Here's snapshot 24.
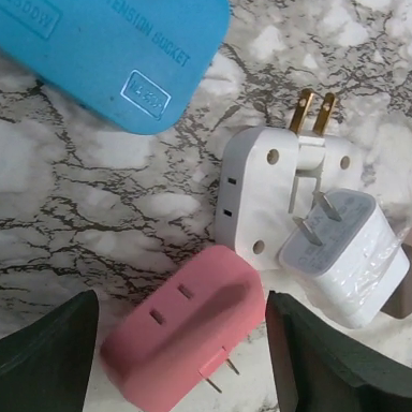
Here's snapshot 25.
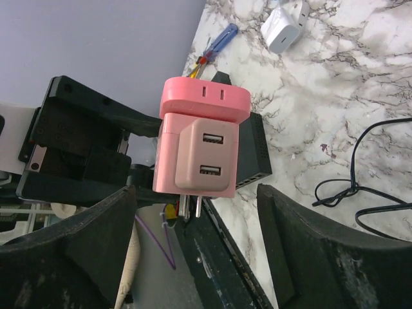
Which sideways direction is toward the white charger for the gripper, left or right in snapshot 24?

right

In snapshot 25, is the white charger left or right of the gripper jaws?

right

